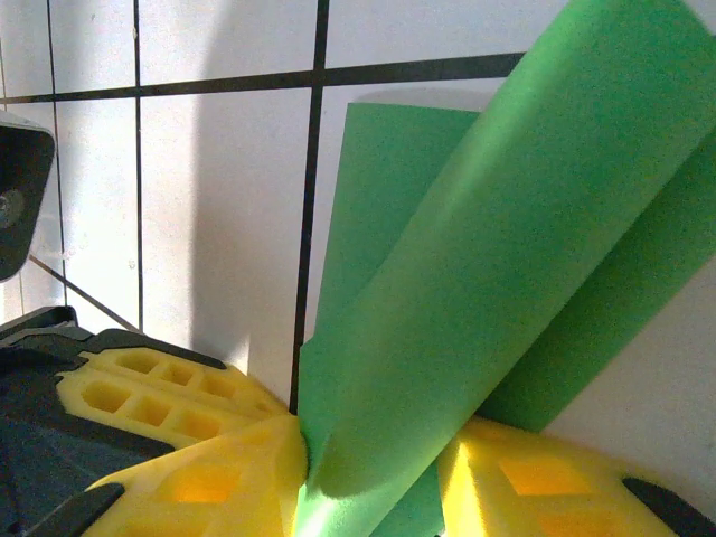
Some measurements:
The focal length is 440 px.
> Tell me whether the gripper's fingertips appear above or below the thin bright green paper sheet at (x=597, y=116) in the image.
below
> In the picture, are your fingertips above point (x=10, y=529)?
yes
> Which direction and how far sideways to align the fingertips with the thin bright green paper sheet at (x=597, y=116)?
2.6 centimeters to the right
